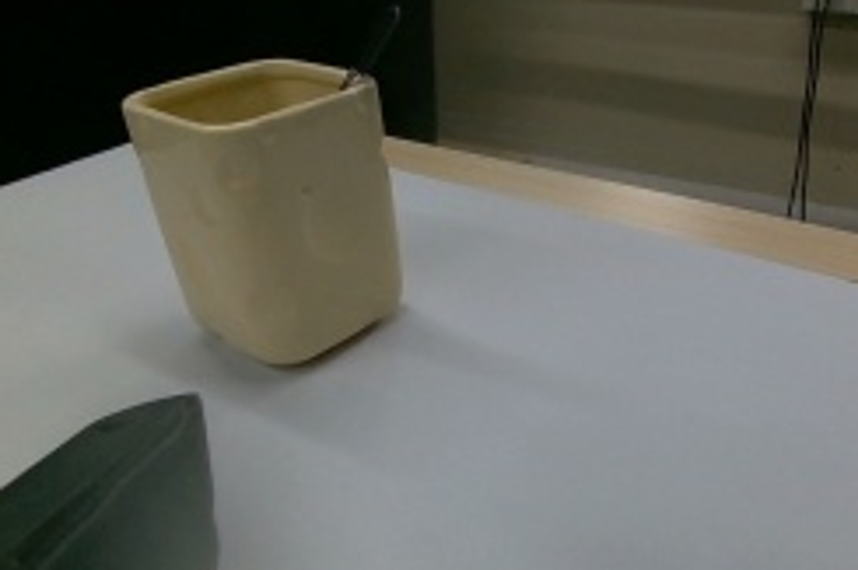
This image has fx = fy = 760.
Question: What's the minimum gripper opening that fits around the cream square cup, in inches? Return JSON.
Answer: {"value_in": 3.9}

